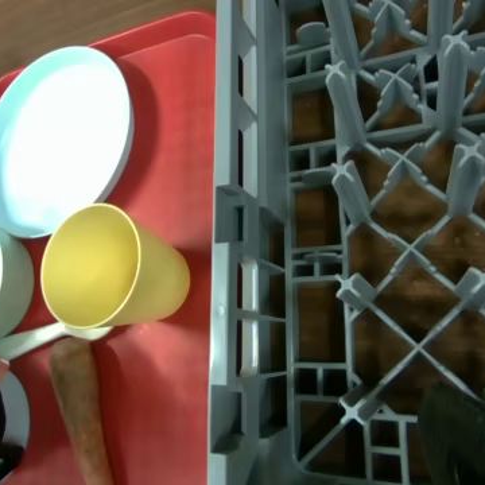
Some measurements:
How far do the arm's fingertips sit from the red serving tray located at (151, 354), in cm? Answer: 23.9 cm
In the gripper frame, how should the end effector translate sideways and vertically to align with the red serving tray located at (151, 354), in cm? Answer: left by 4.6 cm, down by 14.0 cm
